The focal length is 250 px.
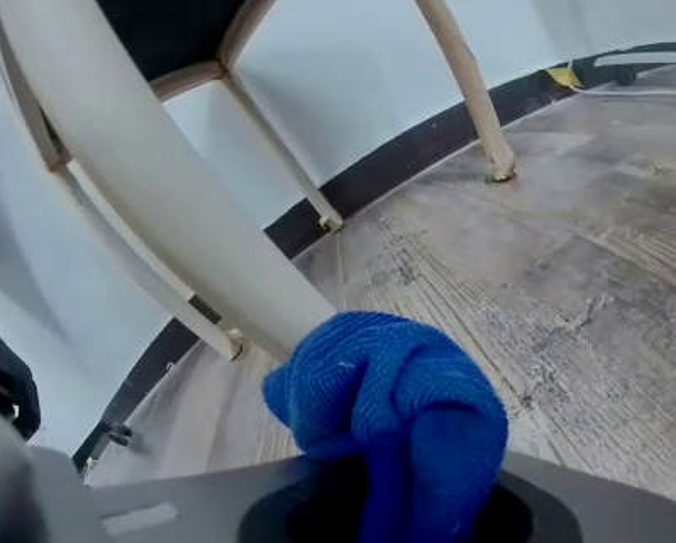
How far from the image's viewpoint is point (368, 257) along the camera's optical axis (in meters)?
0.333

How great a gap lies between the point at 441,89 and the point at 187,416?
73.3 centimetres

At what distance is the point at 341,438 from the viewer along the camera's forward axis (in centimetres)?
6.9

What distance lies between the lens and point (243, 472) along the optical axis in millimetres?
67

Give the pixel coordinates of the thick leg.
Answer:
(146, 170)

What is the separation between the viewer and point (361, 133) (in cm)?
49.8

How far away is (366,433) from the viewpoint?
2.49 inches

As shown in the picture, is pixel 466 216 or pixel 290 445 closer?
pixel 290 445

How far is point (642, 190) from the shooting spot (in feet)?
0.377

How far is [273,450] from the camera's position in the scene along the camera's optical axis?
182 mm

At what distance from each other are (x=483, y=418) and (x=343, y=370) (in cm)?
4.2

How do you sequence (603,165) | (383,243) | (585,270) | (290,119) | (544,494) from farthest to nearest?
(290,119), (383,243), (603,165), (585,270), (544,494)

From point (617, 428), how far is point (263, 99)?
62.9 centimetres

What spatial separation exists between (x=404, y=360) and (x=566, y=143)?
1.281ft

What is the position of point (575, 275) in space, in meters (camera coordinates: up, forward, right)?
(0.004, 0.113, 0.140)

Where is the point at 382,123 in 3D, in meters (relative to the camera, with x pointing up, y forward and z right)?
(0.295, 0.488, 0.072)

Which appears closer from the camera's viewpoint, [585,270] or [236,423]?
[585,270]

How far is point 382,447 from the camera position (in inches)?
2.47

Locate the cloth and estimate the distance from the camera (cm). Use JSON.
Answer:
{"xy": [393, 408], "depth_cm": 6.2}
